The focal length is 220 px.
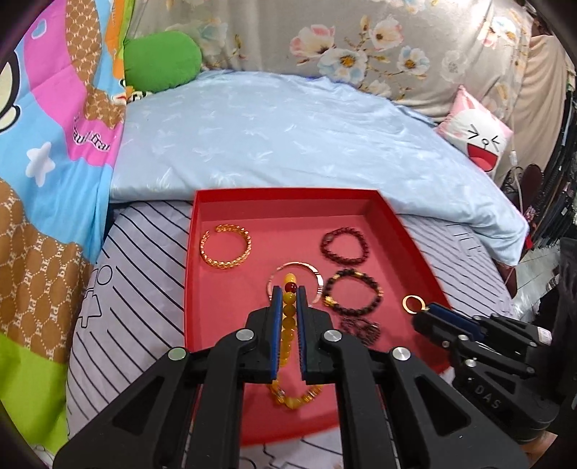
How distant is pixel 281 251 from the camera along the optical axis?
0.250 meters

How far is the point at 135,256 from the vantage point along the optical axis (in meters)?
0.210

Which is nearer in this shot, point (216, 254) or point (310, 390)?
point (310, 390)

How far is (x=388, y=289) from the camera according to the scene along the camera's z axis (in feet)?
0.780

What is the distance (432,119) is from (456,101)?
0.179 meters

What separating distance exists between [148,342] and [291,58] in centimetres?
102.5

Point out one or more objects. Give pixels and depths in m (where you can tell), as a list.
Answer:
- blue quilt [288, 137]: 0.379 m
- yellow bead bracelet [287, 317]
- gold cuff [225, 247]: 0.240 m
- red tray [371, 205]: 0.301 m
- dark red stone [291, 287]

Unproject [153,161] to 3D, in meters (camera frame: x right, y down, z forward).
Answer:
(-0.194, -0.106, 0.265)

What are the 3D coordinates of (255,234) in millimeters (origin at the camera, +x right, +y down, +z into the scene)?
(-39, 0, 261)

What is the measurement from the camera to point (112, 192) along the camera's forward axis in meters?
0.229

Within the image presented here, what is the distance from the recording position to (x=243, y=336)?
0.255 ft

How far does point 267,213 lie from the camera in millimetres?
273

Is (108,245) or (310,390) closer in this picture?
(310,390)

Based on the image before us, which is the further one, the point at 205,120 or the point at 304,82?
the point at 304,82

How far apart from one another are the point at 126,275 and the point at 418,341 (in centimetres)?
32.9

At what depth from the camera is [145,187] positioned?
0.787ft

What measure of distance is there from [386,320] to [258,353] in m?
0.186

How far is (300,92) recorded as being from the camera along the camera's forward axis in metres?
0.657
